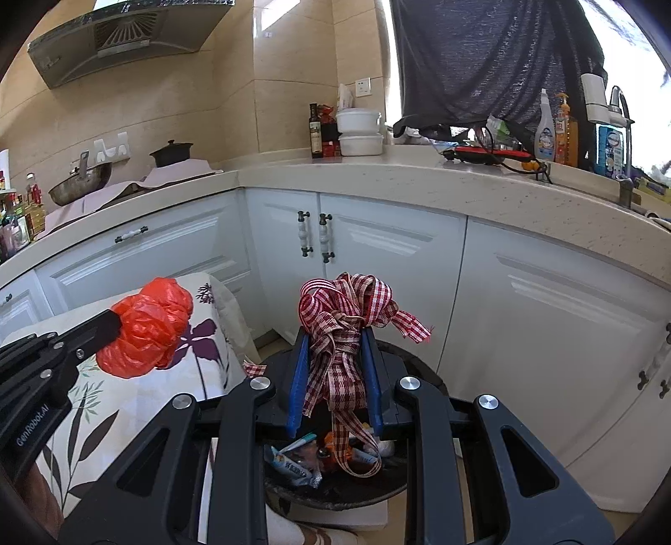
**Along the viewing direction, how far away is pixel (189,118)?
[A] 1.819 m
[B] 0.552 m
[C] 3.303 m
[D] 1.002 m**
D

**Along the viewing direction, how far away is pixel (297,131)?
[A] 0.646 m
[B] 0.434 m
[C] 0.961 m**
C

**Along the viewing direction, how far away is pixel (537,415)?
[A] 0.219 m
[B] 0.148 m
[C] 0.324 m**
C

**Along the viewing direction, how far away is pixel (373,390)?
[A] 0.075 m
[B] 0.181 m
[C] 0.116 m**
A

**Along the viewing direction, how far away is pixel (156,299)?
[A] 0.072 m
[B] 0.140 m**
B

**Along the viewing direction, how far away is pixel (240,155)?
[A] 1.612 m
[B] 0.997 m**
B

